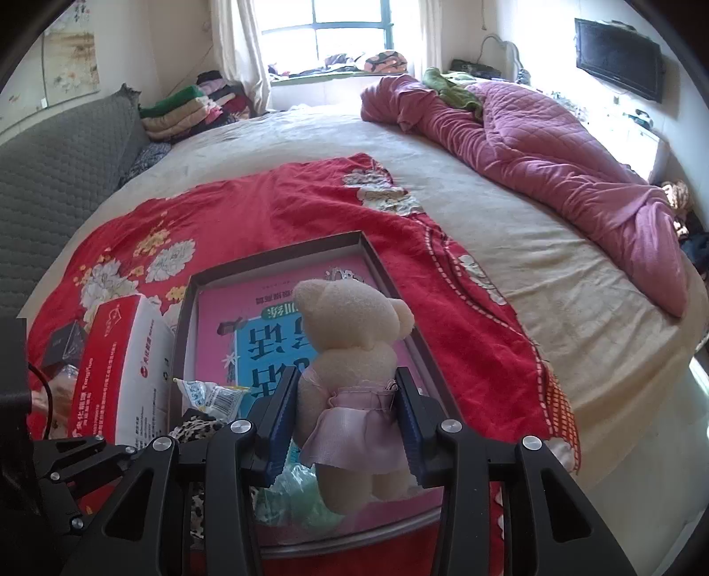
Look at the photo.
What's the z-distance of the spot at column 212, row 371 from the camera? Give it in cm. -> 24.3 centimetres
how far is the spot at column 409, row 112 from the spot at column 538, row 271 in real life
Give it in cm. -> 70.8 centimetres
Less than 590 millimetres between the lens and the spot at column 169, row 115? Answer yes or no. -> no
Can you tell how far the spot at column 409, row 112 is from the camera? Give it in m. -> 0.715 metres
